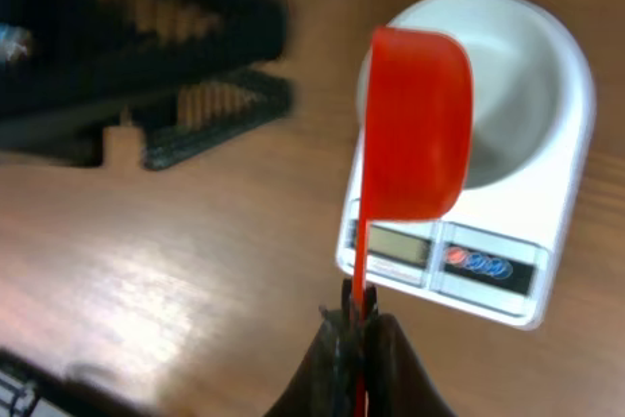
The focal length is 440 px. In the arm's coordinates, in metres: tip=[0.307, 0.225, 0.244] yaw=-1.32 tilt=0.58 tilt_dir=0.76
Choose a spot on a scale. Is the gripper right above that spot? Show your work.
Scale: at (473, 261)
Where the gripper would land: (467, 242)
Error right in the image ≈ 0.004 m
Error up in the image ≈ -0.013 m
Image right, in the arm's axes = (cos(yaw), sin(yaw)) = (cos(-1.32), sin(-1.32)) = (0.248, -0.969)
Image up, in the arm's axes = (-sin(yaw), cos(yaw)) = (0.969, 0.248)
Move = error right × image right + error up × image up = 0.004 × (0.248, -0.969) + (-0.013) × (0.969, 0.248) = (-0.012, -0.007) m
New position = tip + move = (0.307, 0.225) + (-0.012, -0.007) = (0.295, 0.218) m
Distance to move = √((-0.012)² + (-0.007)²) = 0.014 m
Lined up (within 0.02 m)? 0.014 < 0.02, so yes
